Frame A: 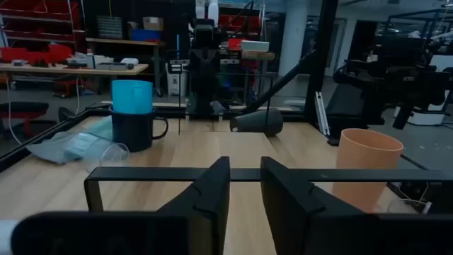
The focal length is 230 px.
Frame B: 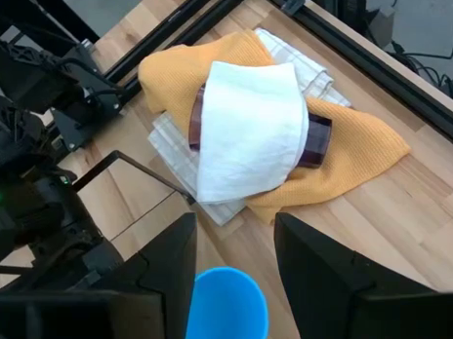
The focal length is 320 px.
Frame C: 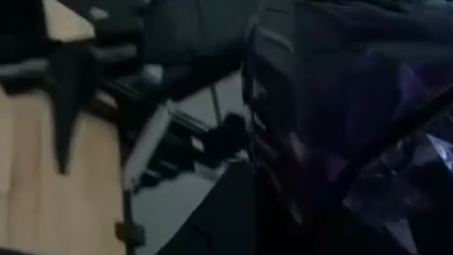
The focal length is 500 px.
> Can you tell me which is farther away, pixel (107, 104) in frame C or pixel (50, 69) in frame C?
pixel (107, 104) in frame C
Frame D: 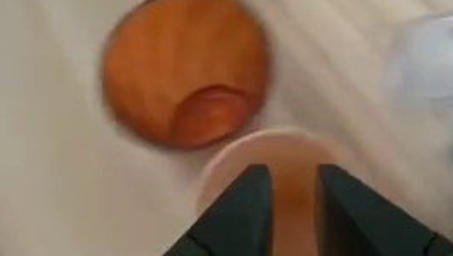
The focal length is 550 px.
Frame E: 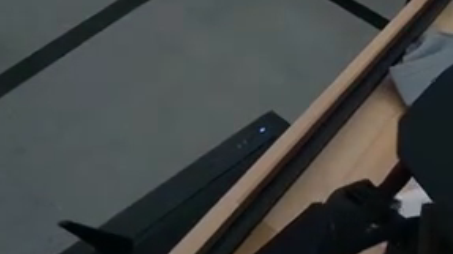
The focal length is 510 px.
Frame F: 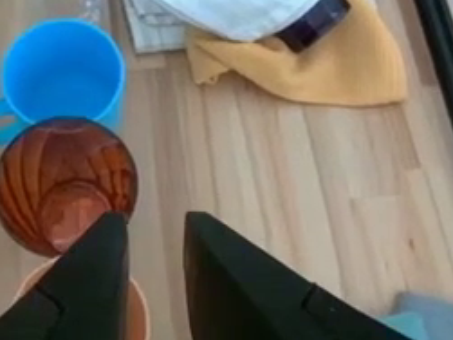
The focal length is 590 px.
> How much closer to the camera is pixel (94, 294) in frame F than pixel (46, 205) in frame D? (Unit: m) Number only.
0.36
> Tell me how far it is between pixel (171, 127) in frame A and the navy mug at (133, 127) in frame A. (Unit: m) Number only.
0.19
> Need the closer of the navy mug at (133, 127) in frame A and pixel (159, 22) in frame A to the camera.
navy mug at (133, 127) in frame A
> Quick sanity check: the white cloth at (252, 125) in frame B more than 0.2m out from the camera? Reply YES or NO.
YES
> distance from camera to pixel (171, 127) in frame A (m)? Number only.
0.68
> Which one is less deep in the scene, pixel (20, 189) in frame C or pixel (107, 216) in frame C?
pixel (20, 189) in frame C
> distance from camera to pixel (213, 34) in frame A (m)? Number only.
0.57
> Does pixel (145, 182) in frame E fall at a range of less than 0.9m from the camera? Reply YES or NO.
NO
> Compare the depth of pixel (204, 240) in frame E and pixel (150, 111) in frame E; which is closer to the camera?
pixel (204, 240) in frame E
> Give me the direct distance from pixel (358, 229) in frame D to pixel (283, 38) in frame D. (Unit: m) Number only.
0.39
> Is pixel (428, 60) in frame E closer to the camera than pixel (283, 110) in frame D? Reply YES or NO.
NO
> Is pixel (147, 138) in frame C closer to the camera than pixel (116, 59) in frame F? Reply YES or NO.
NO
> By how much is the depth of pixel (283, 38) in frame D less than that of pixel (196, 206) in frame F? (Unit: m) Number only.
0.07
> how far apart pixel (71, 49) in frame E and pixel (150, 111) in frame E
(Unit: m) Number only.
0.36
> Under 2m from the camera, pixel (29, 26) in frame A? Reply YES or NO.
NO
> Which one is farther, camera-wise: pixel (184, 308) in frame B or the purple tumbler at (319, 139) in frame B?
purple tumbler at (319, 139) in frame B
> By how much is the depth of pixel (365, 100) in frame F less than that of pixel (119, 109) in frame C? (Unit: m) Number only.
0.24
